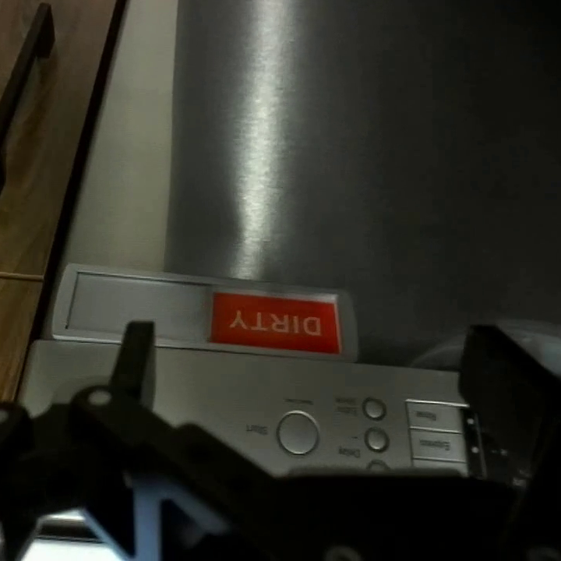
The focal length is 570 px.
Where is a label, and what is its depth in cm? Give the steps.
Pixel: (269, 322)
Opposite edges: (213, 317), (337, 328)
Apparent size = √((337 - 213)² + (328 - 317)²) = 124 px
True size ≈ 7.4 cm
Depth = focal length · true size / apparent size = 570 · 7.4 / 124 = 34.0 cm
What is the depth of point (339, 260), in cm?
37.3
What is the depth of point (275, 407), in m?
0.301
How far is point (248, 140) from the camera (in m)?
0.434
